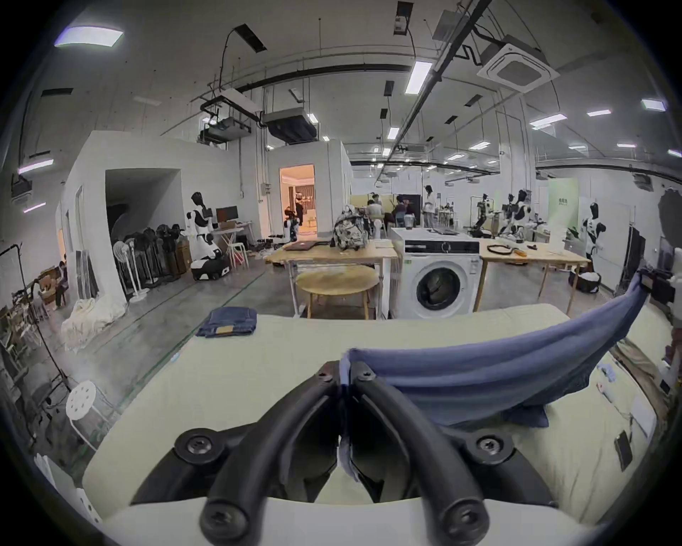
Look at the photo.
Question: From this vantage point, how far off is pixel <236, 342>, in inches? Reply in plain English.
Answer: The z-distance from the camera to pixel <236, 342> is 29.0 in.

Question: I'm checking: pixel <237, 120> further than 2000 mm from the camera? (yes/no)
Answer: yes

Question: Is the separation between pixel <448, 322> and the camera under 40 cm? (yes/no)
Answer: no

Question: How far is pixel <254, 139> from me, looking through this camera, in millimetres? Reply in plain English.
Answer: Relative to the camera, pixel <254, 139> sits at a depth of 4742 mm.

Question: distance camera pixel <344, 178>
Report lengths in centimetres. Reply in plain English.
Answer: Looking through the camera, pixel <344, 178> is about 601.3 cm away.

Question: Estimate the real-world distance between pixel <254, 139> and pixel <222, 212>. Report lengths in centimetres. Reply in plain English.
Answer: The straight-line distance between pixel <254, 139> and pixel <222, 212> is 246.3 cm.

